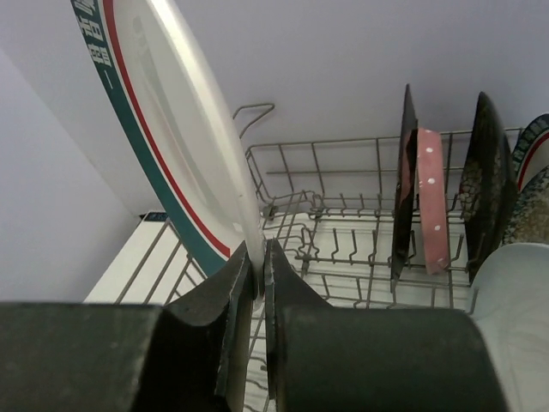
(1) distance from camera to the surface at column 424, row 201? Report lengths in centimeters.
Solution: About 37.2 centimeters.
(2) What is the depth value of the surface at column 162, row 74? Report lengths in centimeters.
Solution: About 17.8 centimeters.
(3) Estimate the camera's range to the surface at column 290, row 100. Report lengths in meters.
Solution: About 0.541 meters.
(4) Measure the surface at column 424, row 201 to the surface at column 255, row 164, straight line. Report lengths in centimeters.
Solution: About 35.3 centimeters.
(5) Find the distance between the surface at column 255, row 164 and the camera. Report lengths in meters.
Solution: About 0.649 meters.
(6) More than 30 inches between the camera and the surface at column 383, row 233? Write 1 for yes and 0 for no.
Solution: 0
